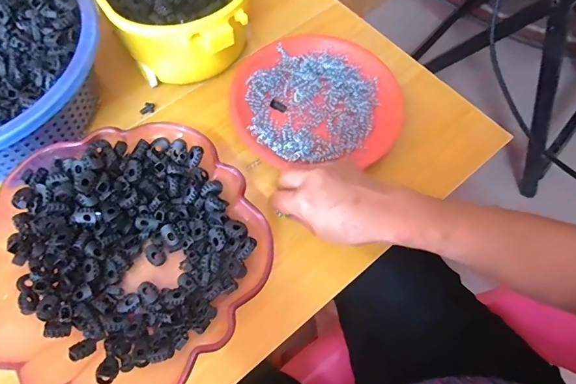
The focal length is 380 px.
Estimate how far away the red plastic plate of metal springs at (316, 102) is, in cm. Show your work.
Opposite edges: (229, 103), (403, 103)
Actual size ≈ 20.7 cm
Size in the image = 403 − 229 = 174 px
Distance = focal length × actual size / size in the image = 380 × 20.7 / 174 = 45.2 cm
